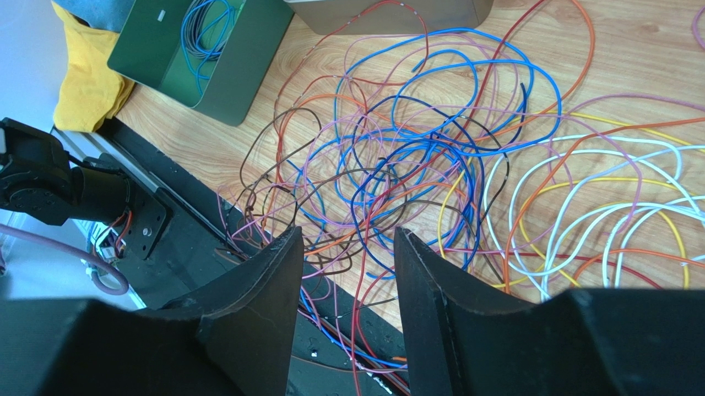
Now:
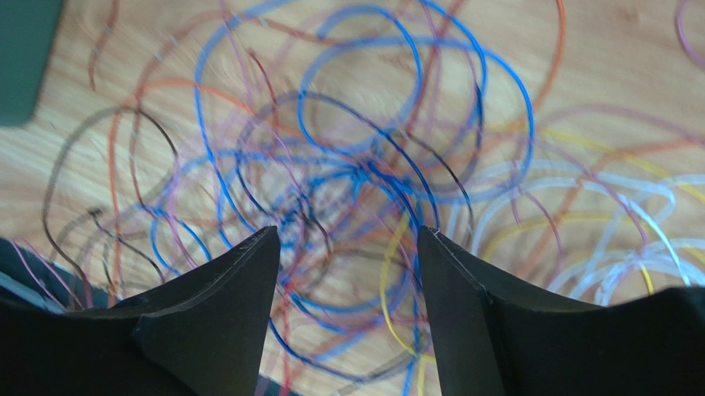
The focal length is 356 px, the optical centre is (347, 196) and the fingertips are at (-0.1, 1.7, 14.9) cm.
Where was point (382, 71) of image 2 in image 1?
[455, 82]
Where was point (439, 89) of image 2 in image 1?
[494, 90]
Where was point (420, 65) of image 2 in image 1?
[478, 77]
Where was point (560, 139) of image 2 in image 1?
[590, 119]
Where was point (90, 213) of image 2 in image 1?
[262, 177]
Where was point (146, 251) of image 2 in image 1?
[288, 201]
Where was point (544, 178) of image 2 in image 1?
[574, 146]
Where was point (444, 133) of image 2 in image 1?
[495, 118]
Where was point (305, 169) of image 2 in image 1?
[395, 144]
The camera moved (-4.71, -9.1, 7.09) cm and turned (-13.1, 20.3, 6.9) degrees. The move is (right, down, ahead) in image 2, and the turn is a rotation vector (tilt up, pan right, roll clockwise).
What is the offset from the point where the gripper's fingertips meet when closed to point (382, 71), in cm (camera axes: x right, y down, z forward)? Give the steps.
In image 1: (455, 82)
Lens distortion: small
Without the rotation = (455, 82) rotated by (13.1, -20.3, -6.9) degrees = (309, -16)
Parallax in y = -16 − 71 = -87 px
Pixels from centre = -16 − 196 = -212 px
Depth = (focal length × move down − pixels from centre × move ahead) / parallax = (356 × (-9.1) − (-212) × 7.09) / (-87) = (-3239.6 − (-1503.08)) / (-87) = -1736.52 / (-87) = 20.0 cm
Right of the camera = (x − centre x) × depth / focal length = (382 − 347) × 20.0 / 356 = 2.0 cm
Down from the camera = (y − centre y) × depth / focal length = (71 − 196) × 20.0 / 356 = -7.0 cm
Offset = (right, down, depth) − fingertips = (2.0, -7.0, 20.0) − (-0.1, 1.7, 14.9) = (2.1, -8.7, 5.1) cm
Between the fingers? no
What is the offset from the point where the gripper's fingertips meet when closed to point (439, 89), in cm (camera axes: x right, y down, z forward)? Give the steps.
In image 1: (494, 90)
Lens distortion: small
Without the rotation = (494, 90) rotated by (13.1, -20.3, -6.9) degrees = (349, -6)
Parallax in y = -6 − 89 = -95 px
Pixels from centre = -6 − 196 = -202 px
Depth = (focal length × move down − pixels from centre × move ahead) / parallax = (356 × (-9.1) − (-202) × 7.09) / (-95) = (-3239.6 − (-1432.18)) / (-95) = -1807.42 / (-95) = 19.0 cm
Right of the camera = (x − centre x) × depth / focal length = (439 − 347) × 19.0 / 356 = 4.9 cm
Down from the camera = (y − centre y) × depth / focal length = (89 − 196) × 19.0 / 356 = -5.7 cm
Offset = (right, down, depth) − fingertips = (4.9, -5.7, 19.0) − (-0.1, 1.7, 14.9) = (5.0, -7.4, 4.1) cm
Between the fingers? no
